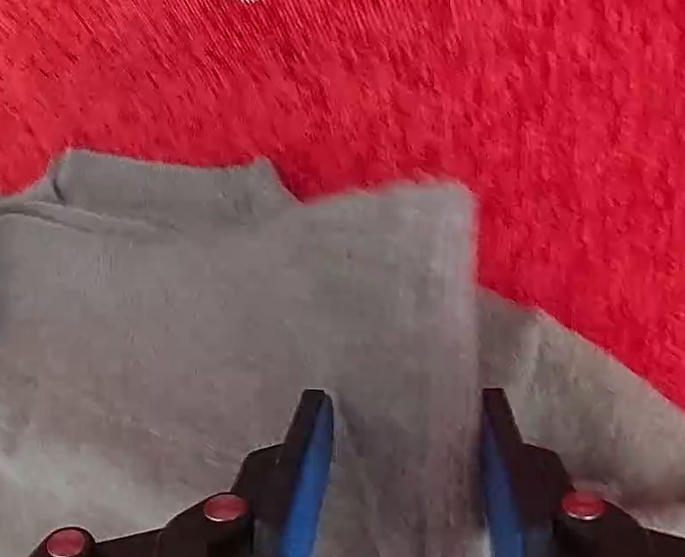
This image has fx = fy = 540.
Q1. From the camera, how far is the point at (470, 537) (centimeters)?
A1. 12.2cm

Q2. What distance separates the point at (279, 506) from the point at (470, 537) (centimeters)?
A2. 5.8cm

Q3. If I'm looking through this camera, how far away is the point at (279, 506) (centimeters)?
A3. 9.1cm

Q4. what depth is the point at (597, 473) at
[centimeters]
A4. 12.5cm

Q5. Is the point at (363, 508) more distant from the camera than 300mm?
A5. no

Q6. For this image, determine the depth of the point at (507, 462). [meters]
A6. 0.102m

